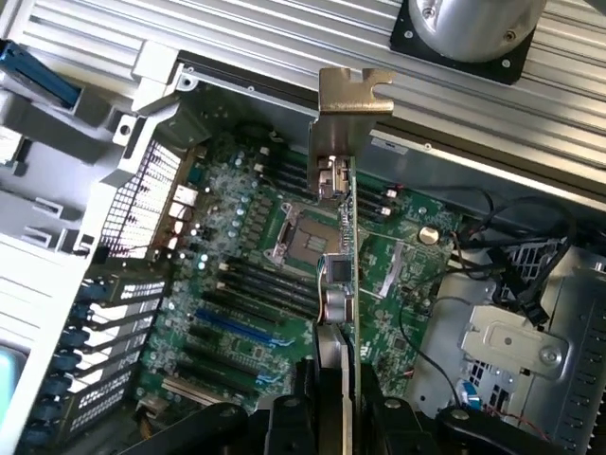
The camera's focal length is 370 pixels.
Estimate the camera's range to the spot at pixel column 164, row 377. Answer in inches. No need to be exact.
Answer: I'd estimate 16in.
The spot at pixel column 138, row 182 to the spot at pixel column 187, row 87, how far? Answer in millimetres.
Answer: I'd say 96mm.
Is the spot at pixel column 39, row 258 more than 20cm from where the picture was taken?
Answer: yep
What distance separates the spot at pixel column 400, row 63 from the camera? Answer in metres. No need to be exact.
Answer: 0.45m.
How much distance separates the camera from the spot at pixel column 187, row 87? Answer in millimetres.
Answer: Somewhere near 285mm.
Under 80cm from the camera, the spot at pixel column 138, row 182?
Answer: yep
